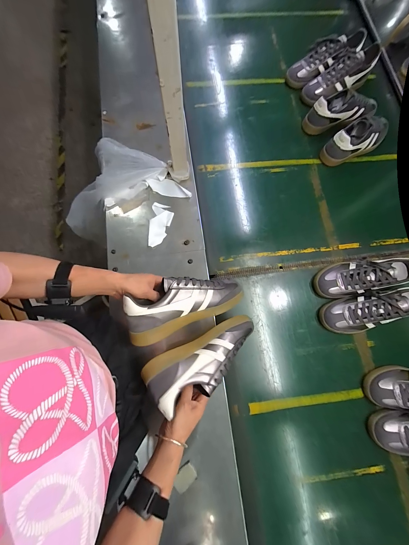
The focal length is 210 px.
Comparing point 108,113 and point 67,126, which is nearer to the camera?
point 108,113

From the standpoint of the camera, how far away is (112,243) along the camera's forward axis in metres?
0.588

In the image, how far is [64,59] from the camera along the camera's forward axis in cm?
172.8

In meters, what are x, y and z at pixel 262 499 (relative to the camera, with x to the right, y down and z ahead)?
(0.135, 0.526, 0.486)

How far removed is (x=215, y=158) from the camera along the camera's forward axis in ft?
2.295

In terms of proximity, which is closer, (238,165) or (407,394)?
(407,394)

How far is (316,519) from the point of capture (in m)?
0.552

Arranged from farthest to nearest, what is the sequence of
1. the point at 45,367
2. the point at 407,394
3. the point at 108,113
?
the point at 108,113
the point at 407,394
the point at 45,367

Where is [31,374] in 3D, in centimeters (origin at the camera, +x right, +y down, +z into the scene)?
(-16.6, 9.8, 20.1)

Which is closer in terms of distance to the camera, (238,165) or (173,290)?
(173,290)

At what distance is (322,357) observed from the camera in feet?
1.854

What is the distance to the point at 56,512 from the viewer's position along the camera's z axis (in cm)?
18.0

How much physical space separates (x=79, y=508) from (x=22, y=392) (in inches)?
4.77

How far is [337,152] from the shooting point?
666 millimetres

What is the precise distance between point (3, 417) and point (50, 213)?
1551 millimetres

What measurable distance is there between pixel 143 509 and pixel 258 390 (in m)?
0.332

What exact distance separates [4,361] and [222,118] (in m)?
0.870

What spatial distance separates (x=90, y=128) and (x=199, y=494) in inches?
79.59

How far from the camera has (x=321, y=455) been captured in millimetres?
521

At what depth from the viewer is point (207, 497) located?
46.8 centimetres

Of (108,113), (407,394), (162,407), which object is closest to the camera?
(162,407)

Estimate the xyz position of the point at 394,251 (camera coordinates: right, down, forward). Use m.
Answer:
(0.581, -0.065, 0.643)

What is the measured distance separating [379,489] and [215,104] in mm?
1266
